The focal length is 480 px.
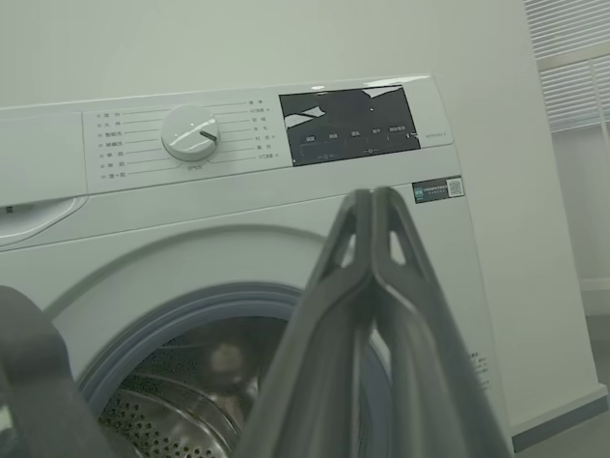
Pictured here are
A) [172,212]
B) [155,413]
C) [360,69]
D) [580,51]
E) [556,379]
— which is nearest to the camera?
[172,212]

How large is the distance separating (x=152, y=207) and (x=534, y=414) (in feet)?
3.829

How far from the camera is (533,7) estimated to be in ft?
5.131

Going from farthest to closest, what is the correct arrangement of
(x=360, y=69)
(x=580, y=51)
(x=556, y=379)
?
(x=580, y=51), (x=556, y=379), (x=360, y=69)

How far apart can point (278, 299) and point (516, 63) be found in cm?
103.2

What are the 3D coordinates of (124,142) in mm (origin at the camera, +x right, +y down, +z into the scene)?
(-176, -86, 495)

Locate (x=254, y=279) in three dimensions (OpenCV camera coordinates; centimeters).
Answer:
(-5.1, 5.1, 51.6)

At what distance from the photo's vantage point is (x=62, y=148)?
487 millimetres

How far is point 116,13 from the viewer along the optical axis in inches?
38.58

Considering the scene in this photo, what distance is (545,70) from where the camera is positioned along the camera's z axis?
5.288 ft

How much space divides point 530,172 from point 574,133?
61.5cm

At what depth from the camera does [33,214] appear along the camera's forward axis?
1.563 ft

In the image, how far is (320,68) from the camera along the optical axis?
1074mm

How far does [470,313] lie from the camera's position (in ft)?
1.733

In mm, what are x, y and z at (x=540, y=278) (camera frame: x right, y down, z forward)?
(635, 143, 1223)

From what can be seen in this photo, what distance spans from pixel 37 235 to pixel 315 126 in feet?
0.917

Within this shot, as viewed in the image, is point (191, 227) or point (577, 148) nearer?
point (191, 227)

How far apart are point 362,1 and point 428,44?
0.196 meters

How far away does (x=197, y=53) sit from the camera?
1015 mm

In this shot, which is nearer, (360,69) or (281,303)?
(281,303)

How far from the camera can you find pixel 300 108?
1.723 ft

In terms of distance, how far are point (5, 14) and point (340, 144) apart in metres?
0.800

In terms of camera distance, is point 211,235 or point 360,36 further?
point 360,36
